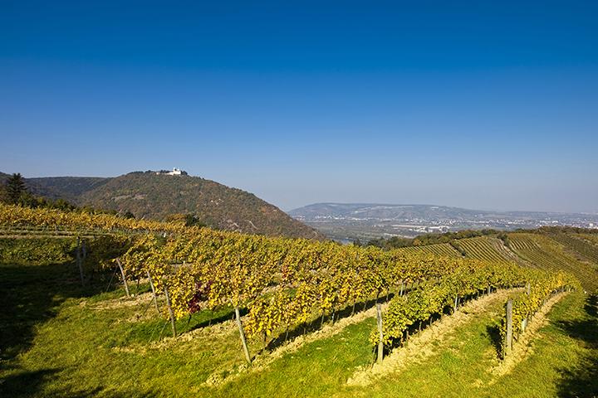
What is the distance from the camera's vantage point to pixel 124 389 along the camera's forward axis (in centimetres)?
1055

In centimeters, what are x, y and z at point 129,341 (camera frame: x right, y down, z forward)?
(-817, 686, 1430)

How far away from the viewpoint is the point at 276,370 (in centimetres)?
1196

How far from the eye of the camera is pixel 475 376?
12258mm

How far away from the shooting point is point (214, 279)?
16.2 meters

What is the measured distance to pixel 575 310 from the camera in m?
26.0

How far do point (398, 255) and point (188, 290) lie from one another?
3350 cm

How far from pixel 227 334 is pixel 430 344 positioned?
10.5 meters

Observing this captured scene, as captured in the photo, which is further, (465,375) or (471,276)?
(471,276)

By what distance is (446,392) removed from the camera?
10.9m

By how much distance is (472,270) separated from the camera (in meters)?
35.2

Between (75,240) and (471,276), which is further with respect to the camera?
(75,240)

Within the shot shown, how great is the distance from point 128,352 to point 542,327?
24.7 meters

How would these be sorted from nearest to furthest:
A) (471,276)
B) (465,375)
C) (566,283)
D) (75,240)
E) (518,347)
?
(465,375), (518,347), (471,276), (75,240), (566,283)

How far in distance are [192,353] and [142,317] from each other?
586cm

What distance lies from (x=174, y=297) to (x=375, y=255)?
30.5m

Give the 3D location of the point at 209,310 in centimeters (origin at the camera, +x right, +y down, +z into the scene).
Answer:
(-574, 719, 1912)

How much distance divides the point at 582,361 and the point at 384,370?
9.92m

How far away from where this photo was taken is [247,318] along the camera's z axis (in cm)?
1680

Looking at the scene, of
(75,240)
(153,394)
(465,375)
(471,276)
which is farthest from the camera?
(75,240)

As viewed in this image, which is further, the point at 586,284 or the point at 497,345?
the point at 586,284

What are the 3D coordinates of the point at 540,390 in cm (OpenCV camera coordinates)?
(910, 725, 1121)

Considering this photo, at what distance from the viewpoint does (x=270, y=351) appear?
13.7 meters
